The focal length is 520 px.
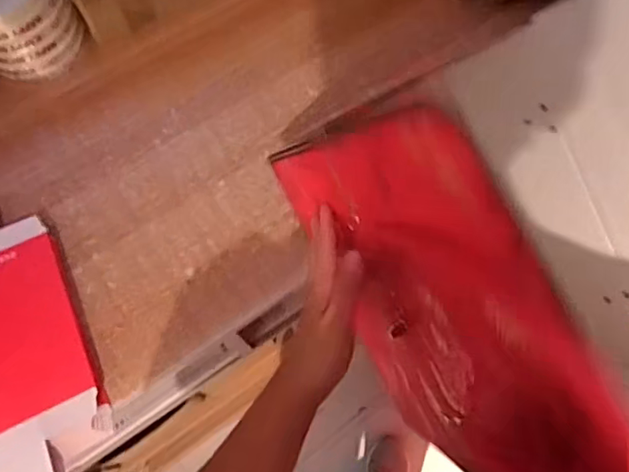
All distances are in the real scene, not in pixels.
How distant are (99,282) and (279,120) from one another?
289 millimetres

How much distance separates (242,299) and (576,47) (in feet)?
1.306

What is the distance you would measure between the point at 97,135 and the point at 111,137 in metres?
0.020

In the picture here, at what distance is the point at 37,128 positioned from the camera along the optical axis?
2.160ft

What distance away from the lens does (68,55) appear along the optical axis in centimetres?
69.0

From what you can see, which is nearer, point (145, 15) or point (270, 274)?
point (270, 274)

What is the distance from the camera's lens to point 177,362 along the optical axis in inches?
22.06

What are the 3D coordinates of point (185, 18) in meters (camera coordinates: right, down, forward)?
(-0.182, -0.306, 0.706)

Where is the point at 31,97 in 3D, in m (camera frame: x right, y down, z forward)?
(-0.376, -0.184, 0.672)

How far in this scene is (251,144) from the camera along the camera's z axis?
0.651 metres

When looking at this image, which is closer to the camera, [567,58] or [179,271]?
[567,58]

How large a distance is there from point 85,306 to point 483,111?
1.525 ft

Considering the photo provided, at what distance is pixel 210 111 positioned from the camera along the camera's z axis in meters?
0.670

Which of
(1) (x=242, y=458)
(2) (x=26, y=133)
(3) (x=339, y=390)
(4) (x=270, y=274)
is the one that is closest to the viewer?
(1) (x=242, y=458)

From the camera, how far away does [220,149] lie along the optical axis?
652 mm

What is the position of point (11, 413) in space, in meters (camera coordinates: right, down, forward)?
(-0.301, 0.173, 0.527)

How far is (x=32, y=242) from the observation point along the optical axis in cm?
59.7

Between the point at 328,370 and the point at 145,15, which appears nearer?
the point at 328,370

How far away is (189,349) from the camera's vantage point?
566 mm

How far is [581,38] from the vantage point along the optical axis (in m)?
0.383

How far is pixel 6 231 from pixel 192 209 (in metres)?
0.212

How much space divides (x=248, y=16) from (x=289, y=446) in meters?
0.569

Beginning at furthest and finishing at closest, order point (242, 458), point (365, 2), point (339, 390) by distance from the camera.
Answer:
point (339, 390)
point (365, 2)
point (242, 458)
